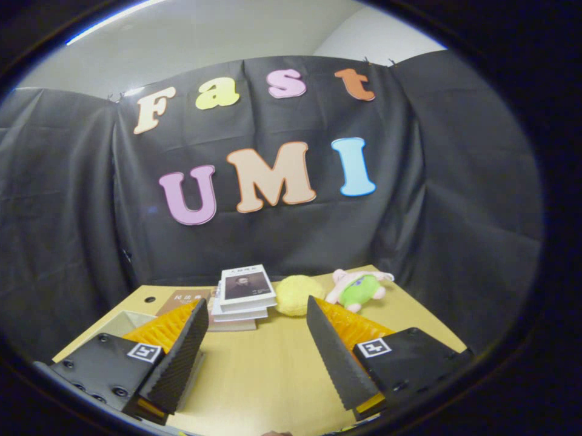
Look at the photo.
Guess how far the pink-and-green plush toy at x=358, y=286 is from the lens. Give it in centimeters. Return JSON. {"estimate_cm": 53.9}
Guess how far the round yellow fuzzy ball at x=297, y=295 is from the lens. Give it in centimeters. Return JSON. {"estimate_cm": 54.4}
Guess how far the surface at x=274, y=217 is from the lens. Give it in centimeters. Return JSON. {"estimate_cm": 91.2}
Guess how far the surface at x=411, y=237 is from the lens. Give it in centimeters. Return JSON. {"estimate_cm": 91.5}
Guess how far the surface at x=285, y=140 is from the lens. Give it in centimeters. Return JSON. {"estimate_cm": 85.2}
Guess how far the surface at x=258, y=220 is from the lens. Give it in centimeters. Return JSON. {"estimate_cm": 91.2}
